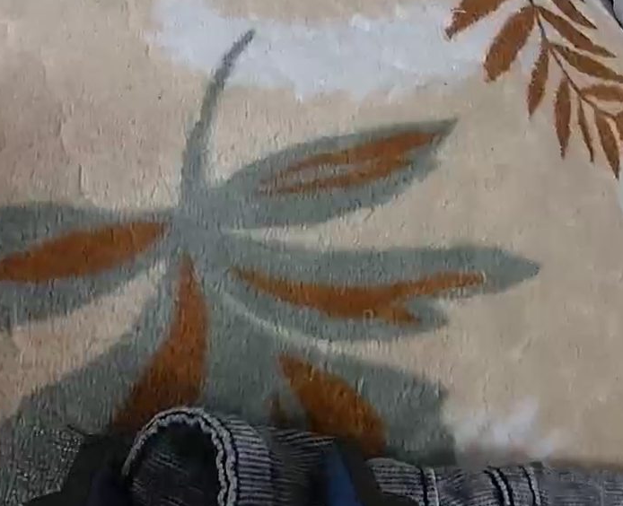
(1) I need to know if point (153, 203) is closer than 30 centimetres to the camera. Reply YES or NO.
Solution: YES
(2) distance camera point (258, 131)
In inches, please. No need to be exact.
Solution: about 6 inches
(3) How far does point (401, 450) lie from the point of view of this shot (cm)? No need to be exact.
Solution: about 14 centimetres
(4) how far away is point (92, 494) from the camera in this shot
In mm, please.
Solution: about 81 millimetres
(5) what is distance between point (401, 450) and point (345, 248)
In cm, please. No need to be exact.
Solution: about 6 centimetres
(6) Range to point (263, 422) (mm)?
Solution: about 133 millimetres
